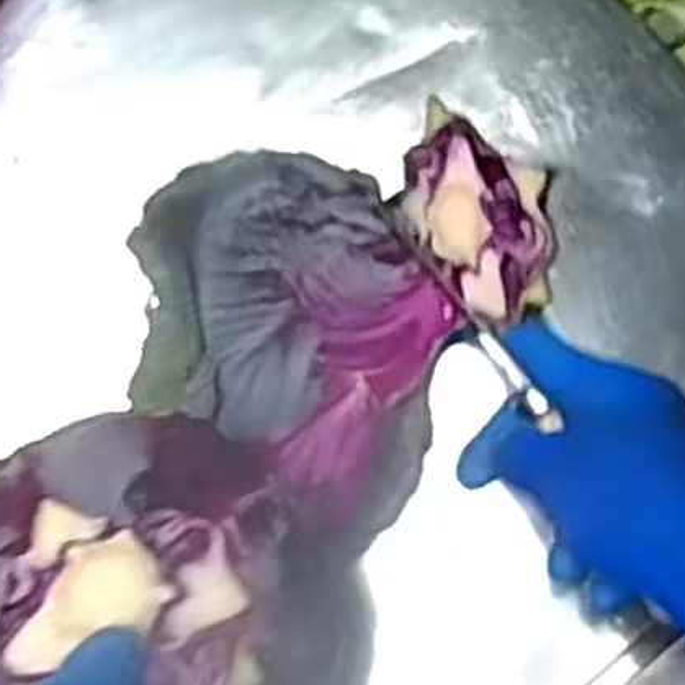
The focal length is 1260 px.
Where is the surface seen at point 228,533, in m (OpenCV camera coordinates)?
(-0.036, 0.059, 0.399)

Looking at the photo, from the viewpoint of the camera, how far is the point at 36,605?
386 millimetres

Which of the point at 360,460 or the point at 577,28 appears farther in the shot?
the point at 577,28

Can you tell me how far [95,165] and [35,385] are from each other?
0.104 meters

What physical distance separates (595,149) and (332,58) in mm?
122

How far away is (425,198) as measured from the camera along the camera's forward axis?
0.495 metres

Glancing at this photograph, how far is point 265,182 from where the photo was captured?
19.85 inches

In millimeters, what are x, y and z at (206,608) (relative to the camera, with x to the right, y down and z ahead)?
(-41, 81, 391)

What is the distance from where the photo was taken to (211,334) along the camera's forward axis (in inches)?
20.60

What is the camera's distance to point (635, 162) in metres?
0.534

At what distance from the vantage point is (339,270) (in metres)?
0.509

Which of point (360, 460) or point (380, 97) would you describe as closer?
point (360, 460)

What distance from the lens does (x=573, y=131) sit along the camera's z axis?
0.537m

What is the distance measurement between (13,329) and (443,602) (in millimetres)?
277

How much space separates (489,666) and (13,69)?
39.1 cm

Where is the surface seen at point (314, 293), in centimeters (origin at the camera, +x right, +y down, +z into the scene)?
(-1.1, -2.0, 50.8)

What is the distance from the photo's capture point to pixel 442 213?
0.489 m

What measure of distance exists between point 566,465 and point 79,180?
247 millimetres

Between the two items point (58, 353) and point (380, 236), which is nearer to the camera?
point (380, 236)

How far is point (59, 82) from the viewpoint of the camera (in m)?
0.548

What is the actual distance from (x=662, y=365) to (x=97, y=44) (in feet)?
0.927
